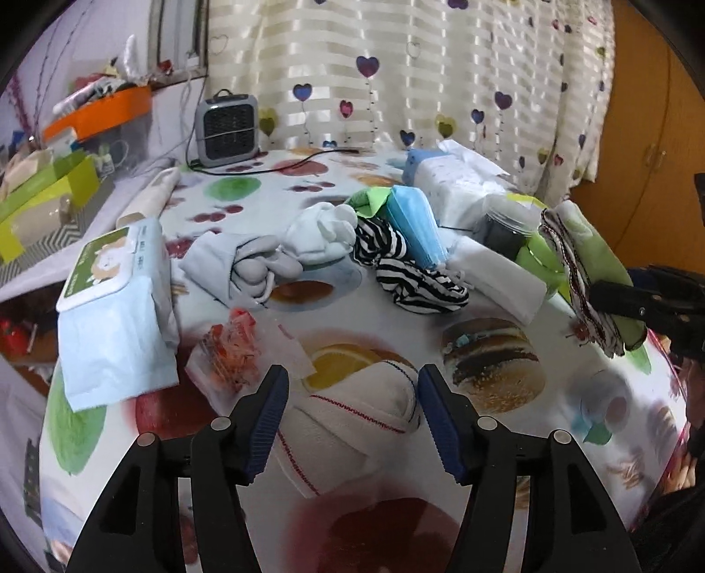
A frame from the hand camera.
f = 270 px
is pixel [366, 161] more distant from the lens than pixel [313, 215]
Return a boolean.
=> True
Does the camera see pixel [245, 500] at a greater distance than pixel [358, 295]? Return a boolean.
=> False
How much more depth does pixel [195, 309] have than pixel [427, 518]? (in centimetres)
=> 8.3 centimetres.
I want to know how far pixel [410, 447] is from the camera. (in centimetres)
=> 13.7 centimetres.
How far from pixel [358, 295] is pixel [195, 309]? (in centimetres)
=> 13.2 centimetres.
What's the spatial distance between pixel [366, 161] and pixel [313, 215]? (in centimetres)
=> 32.1 centimetres.
